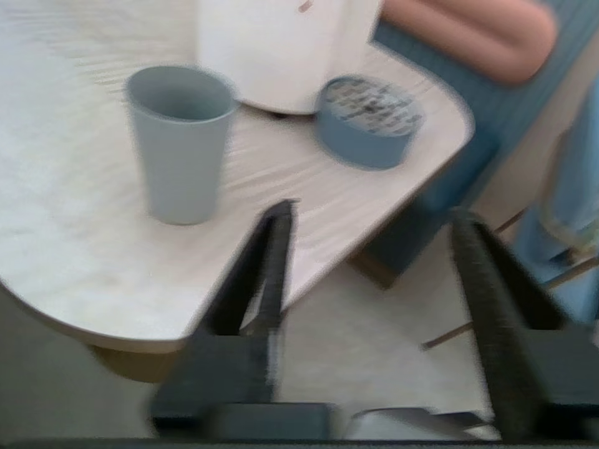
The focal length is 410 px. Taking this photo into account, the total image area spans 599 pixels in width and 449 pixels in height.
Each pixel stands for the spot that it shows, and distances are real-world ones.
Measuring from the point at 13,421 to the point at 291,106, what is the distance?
888 mm

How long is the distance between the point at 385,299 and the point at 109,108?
1.034 metres

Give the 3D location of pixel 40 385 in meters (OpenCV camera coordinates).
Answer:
(-0.569, 0.358, 0.949)

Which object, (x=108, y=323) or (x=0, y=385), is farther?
(x=0, y=385)

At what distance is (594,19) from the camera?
0.967 m

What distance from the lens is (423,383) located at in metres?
1.129

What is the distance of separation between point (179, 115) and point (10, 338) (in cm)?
94.9

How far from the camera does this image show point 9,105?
1.507ft

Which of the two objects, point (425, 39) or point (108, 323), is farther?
point (425, 39)

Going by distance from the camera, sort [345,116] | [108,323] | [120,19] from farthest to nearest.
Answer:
[120,19], [345,116], [108,323]

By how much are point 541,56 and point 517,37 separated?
8.5 cm

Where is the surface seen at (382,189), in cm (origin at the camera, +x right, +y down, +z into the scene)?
(10.1, -4.2, 49.1)

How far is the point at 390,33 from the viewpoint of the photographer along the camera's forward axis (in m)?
1.302

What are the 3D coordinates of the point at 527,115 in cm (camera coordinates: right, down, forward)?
(68.7, -32.9, 118.0)

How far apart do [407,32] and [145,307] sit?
124.1 cm

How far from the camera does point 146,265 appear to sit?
34.7 centimetres

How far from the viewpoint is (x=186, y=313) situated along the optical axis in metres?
0.321

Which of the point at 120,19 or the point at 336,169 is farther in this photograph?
the point at 120,19

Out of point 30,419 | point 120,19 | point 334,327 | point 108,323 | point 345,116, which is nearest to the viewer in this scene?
point 108,323

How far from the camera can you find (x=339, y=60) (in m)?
0.475

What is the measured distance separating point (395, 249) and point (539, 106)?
0.603 meters

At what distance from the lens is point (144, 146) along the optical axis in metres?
0.313
